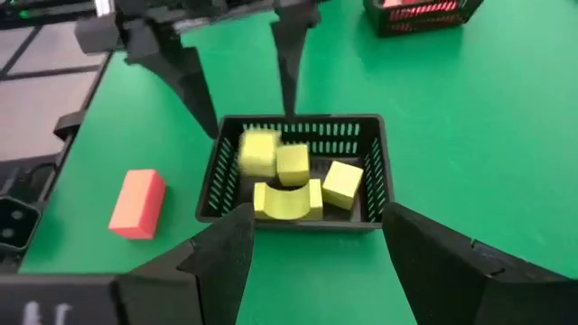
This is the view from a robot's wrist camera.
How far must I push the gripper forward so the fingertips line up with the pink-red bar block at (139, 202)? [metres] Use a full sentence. The along-axis distance from the fingertips to the pink-red bar block at (139, 202) works out to 0.139 metres.
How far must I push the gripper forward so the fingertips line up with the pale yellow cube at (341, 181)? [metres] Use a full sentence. The along-axis distance from the fingertips to the pale yellow cube at (341, 181) works out to 0.138 metres.
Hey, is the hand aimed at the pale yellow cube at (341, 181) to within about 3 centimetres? No.
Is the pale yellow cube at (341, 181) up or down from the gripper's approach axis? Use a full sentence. In the tool frame, pointing straight at the pale yellow cube at (341, 181) requires the gripper to move down.
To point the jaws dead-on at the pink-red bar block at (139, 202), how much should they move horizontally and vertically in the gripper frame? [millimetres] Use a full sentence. The sideways and vertical offset from the gripper's axis to the pink-red bar block at (139, 202) is 148 millimetres left and 69 millimetres down.
